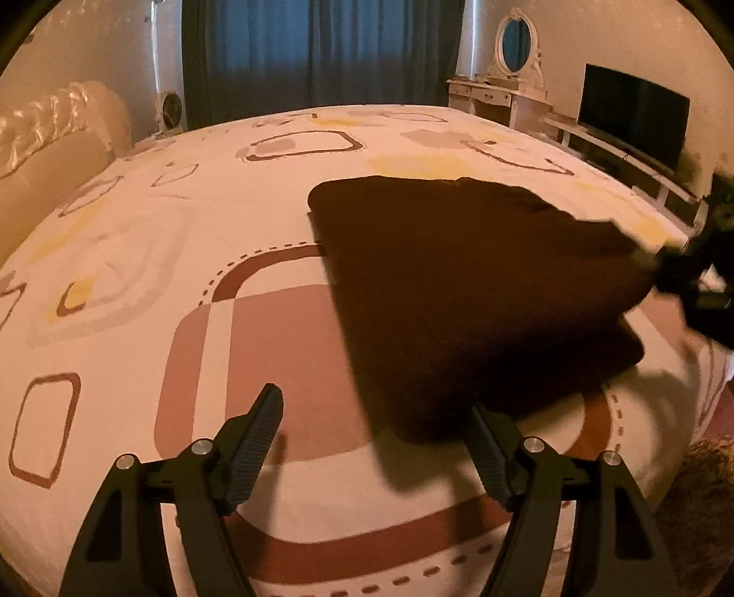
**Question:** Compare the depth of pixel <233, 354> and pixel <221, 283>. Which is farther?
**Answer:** pixel <221, 283>

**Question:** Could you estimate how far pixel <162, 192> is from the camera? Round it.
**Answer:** 41 centimeters

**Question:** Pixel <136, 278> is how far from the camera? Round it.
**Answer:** 22 centimeters

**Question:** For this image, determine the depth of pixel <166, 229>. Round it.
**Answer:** 29 centimeters

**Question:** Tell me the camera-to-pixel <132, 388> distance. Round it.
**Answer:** 13 centimeters

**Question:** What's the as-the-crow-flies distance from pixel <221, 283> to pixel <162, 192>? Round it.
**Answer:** 37 centimeters

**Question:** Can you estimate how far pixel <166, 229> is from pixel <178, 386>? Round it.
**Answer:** 25 centimeters

